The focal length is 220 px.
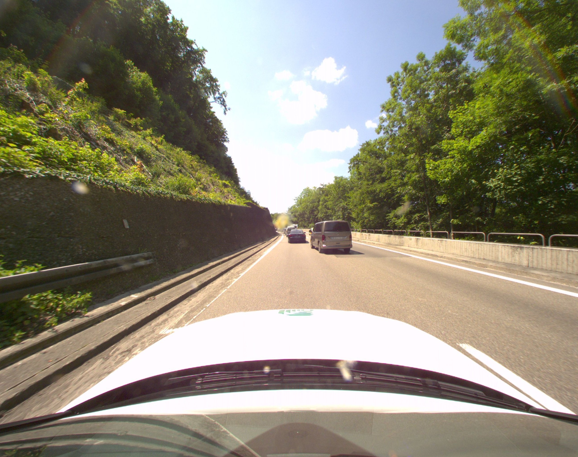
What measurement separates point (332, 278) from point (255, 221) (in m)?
18.5

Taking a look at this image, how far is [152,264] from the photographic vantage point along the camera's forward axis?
5.75 m

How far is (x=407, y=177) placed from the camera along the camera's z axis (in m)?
23.6

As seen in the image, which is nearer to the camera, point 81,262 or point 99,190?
point 81,262

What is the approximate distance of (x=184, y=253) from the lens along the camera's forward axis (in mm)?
7466

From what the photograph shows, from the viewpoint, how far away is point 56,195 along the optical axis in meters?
4.10

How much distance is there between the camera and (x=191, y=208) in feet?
30.1

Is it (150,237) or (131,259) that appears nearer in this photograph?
(131,259)

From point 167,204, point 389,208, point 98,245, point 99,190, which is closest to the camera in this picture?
point 98,245

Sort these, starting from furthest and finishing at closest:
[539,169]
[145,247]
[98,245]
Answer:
[539,169], [145,247], [98,245]

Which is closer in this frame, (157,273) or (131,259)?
(131,259)

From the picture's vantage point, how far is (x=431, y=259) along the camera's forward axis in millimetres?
10046

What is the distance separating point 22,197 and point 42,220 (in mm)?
568

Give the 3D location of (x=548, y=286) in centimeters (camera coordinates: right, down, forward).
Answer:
(638, 146, 541)

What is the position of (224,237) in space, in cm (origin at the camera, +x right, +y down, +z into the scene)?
(-384, 56, 1220)

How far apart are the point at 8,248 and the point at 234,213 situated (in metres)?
12.5

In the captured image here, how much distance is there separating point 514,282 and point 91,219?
1021cm

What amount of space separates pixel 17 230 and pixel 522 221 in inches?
701

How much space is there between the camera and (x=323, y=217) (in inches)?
2844

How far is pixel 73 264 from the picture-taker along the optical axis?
3.71 metres

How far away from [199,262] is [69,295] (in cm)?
478

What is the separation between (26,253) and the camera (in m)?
3.70

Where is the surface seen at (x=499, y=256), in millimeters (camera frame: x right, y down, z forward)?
(7868, 1101, 8231)
